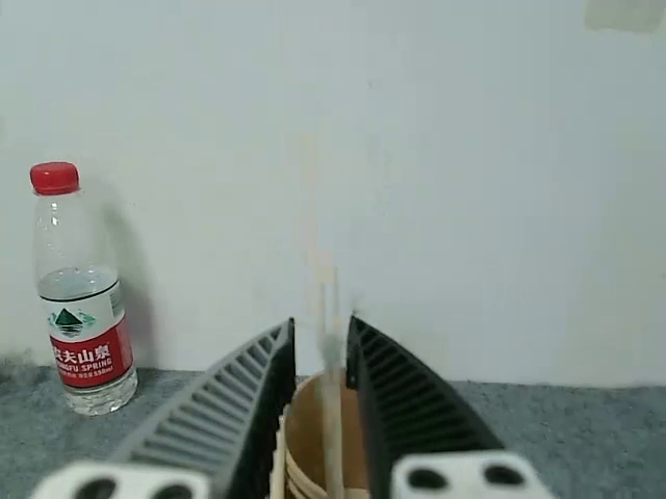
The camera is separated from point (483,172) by 39.3 centimeters.
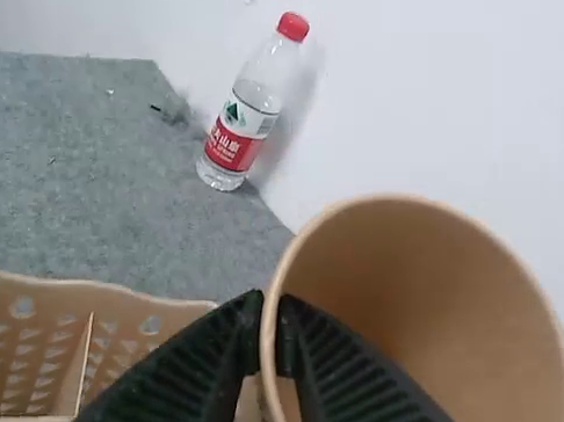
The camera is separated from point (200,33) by 67.0 centimeters.
